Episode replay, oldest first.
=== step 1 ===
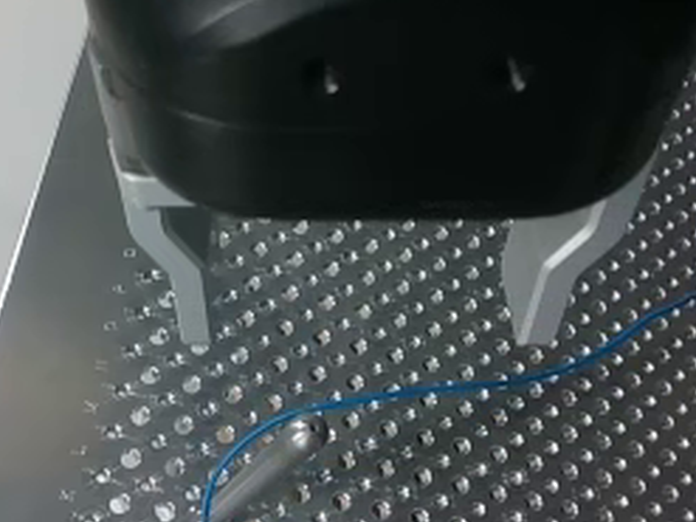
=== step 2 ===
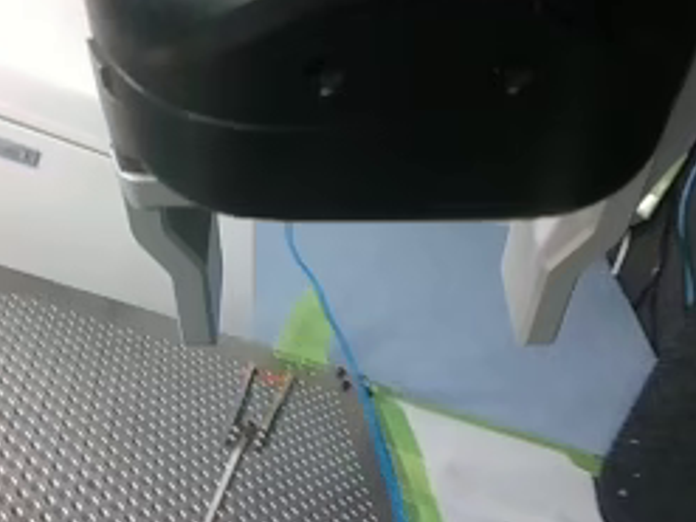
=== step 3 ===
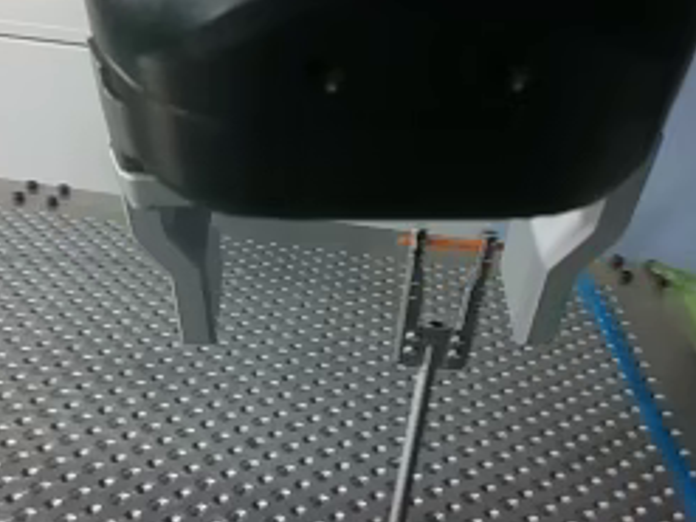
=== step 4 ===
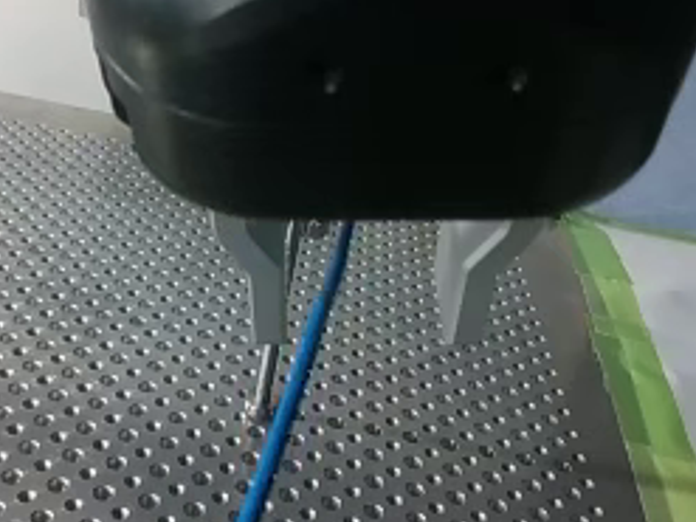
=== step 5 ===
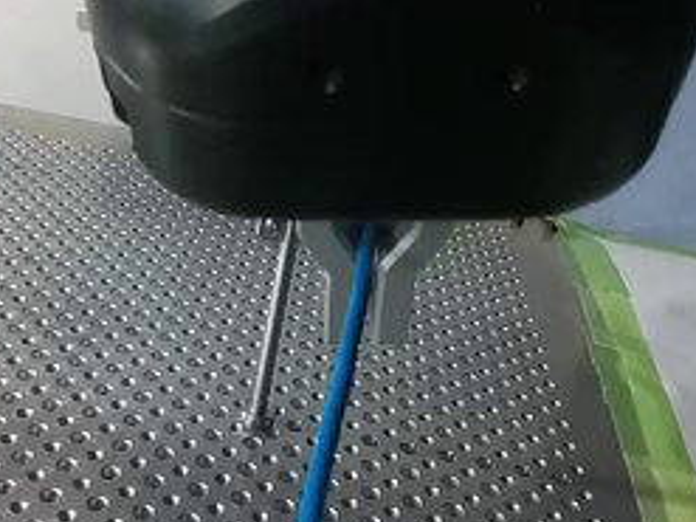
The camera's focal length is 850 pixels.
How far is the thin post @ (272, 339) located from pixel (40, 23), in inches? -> 37.4
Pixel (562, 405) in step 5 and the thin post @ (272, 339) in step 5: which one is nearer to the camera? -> thin post @ (272, 339) in step 5
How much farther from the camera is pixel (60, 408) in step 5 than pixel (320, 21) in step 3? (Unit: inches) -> 13.1
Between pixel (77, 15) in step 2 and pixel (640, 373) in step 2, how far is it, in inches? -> 43.0
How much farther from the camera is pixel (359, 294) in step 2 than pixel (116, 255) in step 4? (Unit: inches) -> 28.1
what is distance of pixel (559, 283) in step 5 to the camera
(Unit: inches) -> 26.2
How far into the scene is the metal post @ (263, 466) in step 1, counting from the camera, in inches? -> 10.8
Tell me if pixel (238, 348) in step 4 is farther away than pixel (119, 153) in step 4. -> No.
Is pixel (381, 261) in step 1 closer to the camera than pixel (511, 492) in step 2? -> Yes.
